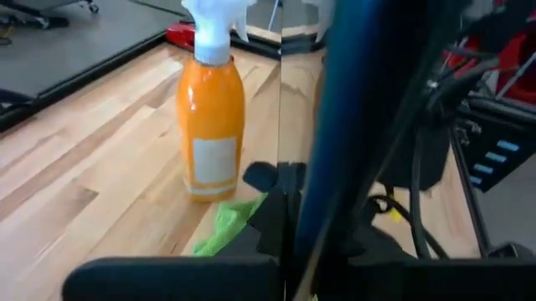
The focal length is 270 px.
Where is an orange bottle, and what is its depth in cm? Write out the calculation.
Location: (211, 112)
Edge pixels: (176, 97), (243, 101)
Size in the image = sqrt((243 - 176)**2 + (101 - 97)**2) = 67 px
True size ~ 7.5 cm
Distance = focal length * true size / size in the image = 270 * 7.5 / 67 = 30.2 cm
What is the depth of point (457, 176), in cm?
54.2
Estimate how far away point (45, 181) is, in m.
0.377
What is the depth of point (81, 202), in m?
0.363
